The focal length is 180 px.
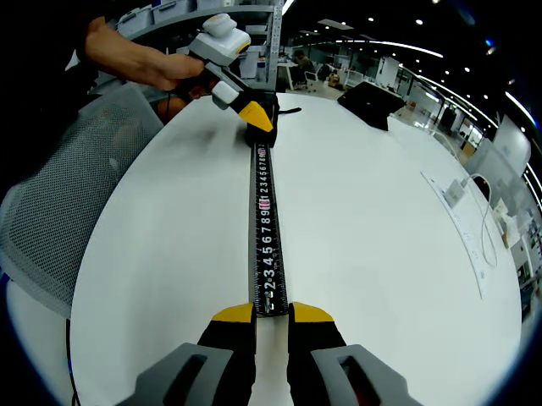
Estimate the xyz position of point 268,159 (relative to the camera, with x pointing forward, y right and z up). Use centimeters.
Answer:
(22.6, -0.7, 7.4)

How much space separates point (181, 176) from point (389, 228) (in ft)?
0.905

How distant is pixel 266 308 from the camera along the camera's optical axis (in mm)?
109

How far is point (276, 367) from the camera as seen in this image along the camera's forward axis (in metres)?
0.097

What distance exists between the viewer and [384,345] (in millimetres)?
106

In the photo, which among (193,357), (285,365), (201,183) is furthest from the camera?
(201,183)

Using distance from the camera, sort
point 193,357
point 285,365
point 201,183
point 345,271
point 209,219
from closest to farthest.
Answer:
point 193,357, point 285,365, point 345,271, point 209,219, point 201,183

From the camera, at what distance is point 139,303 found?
0.369 feet

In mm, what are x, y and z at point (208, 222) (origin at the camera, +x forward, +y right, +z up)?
(174, -65, -6)

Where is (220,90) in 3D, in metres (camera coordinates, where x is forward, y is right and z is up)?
(0.200, -0.074, 0.176)

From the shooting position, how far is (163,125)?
338 mm

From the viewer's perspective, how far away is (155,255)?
0.144m

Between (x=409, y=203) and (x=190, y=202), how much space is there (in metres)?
0.308

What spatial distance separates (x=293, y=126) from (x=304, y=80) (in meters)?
4.367

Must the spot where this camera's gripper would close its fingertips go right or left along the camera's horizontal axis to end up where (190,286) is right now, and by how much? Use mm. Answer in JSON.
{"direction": "left", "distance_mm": 73}

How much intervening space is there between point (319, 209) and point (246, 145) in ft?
0.519

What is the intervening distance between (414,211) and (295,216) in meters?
0.194

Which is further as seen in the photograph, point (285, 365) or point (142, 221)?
point (142, 221)

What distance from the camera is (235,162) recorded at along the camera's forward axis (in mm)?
237

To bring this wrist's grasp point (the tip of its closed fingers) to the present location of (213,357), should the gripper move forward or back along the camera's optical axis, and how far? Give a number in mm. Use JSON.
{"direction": "back", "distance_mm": 77}

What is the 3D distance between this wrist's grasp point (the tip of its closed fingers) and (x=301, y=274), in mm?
33

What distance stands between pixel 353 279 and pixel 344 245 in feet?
0.119

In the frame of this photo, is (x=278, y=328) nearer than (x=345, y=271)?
Yes

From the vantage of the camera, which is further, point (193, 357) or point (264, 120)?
point (264, 120)

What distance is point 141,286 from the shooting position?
123 millimetres

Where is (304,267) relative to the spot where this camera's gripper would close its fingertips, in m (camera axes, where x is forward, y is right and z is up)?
(0.027, 0.023, 0.016)

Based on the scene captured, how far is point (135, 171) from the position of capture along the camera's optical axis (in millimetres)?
220
